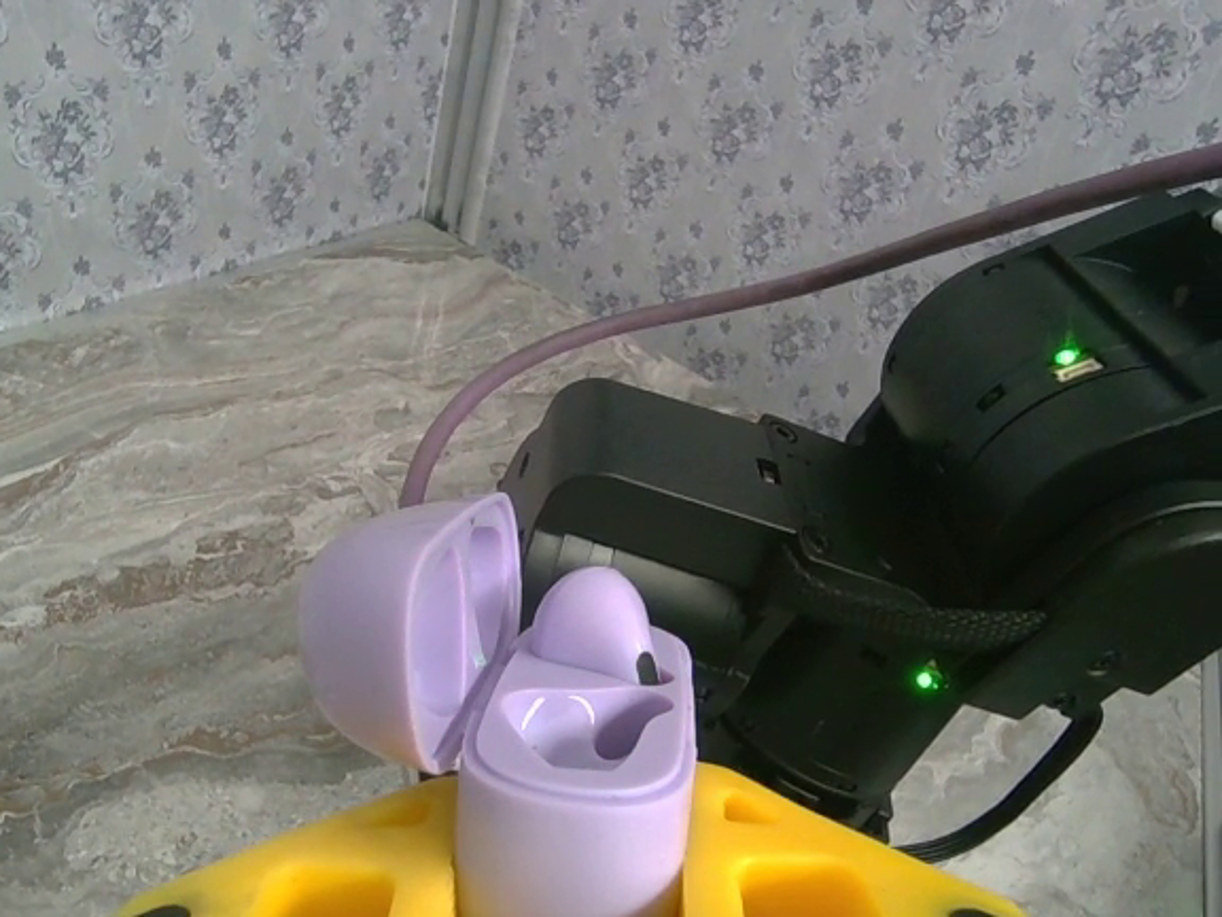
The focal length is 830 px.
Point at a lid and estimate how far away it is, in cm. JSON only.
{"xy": [408, 603], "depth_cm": 6.6}
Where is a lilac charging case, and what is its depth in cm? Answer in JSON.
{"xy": [559, 720], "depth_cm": 7.1}
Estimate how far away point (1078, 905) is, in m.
0.388
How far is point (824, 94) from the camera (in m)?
0.601
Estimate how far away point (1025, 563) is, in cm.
15.1
